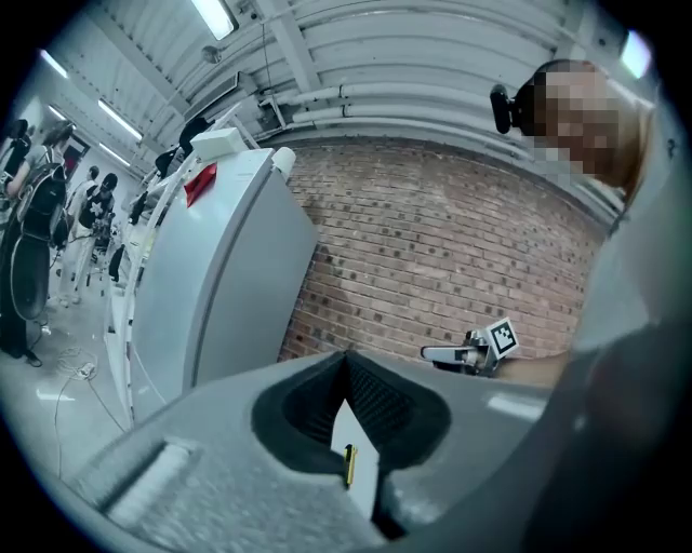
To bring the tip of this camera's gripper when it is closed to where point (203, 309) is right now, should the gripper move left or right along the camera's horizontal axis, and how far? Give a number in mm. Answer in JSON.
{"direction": "left", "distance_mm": 373}

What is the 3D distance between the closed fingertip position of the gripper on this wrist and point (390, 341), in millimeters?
740

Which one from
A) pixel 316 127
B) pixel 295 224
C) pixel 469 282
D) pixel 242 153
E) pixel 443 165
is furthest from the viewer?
pixel 316 127

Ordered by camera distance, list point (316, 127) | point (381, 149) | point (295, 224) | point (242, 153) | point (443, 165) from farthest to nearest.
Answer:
point (316, 127), point (381, 149), point (443, 165), point (295, 224), point (242, 153)

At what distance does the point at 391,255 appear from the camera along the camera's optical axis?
0.86 metres

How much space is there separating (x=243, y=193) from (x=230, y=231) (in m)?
0.11

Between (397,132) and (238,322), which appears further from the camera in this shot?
(397,132)

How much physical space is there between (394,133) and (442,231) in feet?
3.32

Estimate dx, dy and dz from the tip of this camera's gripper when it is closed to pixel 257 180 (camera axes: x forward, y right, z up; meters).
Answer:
(0.281, -0.255, 0.319)

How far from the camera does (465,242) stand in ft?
2.57

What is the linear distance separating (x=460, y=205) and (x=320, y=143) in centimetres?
128.3

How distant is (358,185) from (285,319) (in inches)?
37.42

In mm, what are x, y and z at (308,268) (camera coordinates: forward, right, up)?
(948, -217, 37)

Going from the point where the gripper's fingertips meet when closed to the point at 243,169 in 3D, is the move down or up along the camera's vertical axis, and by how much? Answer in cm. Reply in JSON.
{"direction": "up", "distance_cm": 36.7}

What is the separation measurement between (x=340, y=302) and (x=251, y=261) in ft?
1.66

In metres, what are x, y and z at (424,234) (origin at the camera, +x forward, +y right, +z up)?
(0.846, 0.442, 0.223)

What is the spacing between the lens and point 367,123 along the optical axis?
1178mm

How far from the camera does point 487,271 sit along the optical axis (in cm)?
72.2

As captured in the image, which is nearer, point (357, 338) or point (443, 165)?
point (357, 338)

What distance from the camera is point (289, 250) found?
2.185 ft

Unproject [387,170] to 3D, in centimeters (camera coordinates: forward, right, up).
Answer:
(100.6, 29.6, 73.3)

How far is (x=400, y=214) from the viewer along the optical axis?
90.5cm

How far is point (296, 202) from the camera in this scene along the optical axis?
0.61 meters

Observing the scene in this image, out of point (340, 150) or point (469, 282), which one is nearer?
point (469, 282)

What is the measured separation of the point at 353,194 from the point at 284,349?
105.0cm

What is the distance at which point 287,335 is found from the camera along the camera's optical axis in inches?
34.44

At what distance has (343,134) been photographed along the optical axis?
121.8 centimetres
